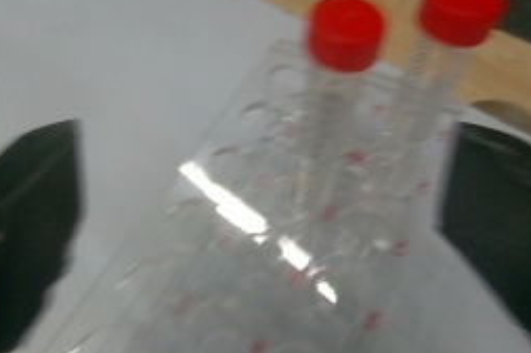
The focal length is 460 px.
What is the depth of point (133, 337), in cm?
19.4
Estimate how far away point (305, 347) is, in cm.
18.6
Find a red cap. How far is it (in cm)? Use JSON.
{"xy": [347, 26], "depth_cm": 11.7}
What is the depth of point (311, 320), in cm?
19.2
